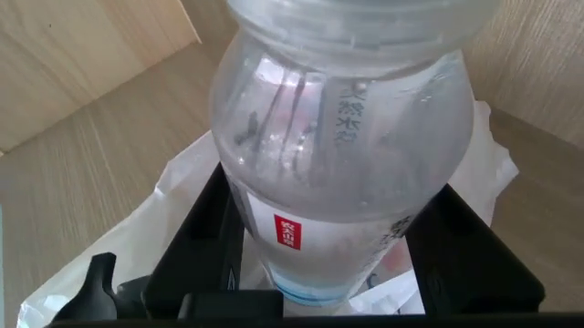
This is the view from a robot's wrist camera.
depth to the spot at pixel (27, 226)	12 inches.
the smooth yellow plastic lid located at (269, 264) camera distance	Not in view.
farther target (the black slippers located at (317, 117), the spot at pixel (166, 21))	Not found.
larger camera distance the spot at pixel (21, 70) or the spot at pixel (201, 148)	The spot at pixel (21, 70).
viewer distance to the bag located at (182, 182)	10 inches.
